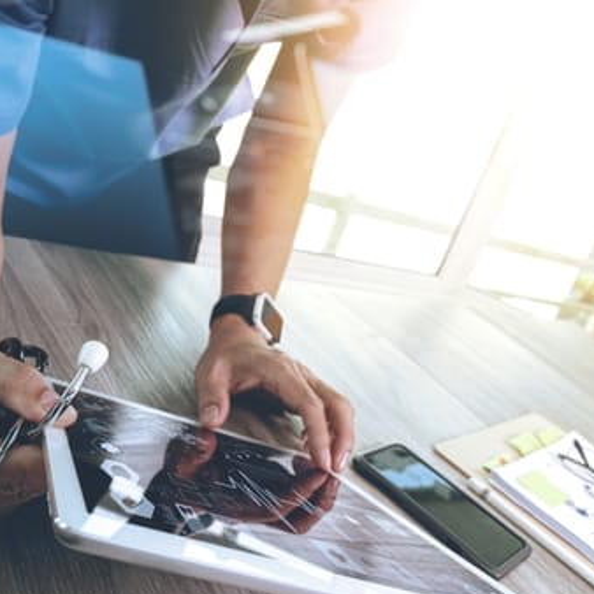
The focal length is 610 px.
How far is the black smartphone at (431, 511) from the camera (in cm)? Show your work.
Opposite edges: (368, 451), (517, 567)
Physical span parallel to the image plane ≈ 19.6 cm
Apparent span = √((517 − 368)² + (567 − 451)²) = 189 px
Distance from the camera = focal length × physical span / apparent span = 610 × 19.6 / 189 = 63.3 cm
